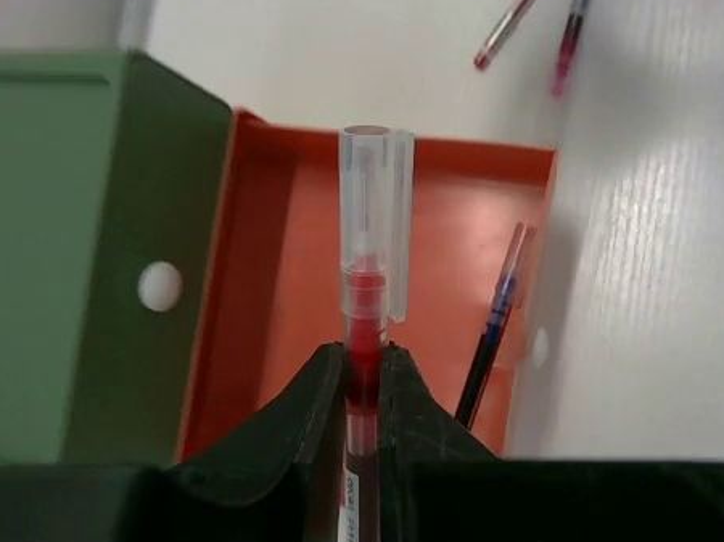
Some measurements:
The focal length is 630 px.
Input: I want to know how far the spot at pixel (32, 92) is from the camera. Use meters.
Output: 0.274
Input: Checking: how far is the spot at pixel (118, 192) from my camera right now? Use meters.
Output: 0.258
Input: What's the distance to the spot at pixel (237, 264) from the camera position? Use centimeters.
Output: 34.8
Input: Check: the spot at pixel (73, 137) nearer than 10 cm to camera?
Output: No.
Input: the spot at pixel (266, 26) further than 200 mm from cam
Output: Yes.
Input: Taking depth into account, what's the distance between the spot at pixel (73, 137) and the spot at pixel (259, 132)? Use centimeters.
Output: 10.1
